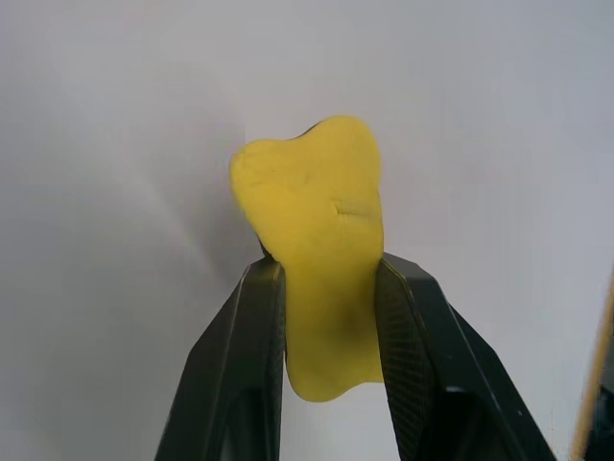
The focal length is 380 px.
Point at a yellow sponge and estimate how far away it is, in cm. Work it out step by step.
Position in the image: (305, 191)
Edges: (296, 138), (368, 380)
Size in the image = √((368 − 296)² + (380 − 138)²) = 252 px
Physical size ≈ 6.3 cm
Distance from the camera = focal length × physical size / size in the image = 380 × 6.3 / 252 = 9.5 cm
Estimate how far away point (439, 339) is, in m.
0.062
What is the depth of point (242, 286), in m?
0.073
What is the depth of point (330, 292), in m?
0.089
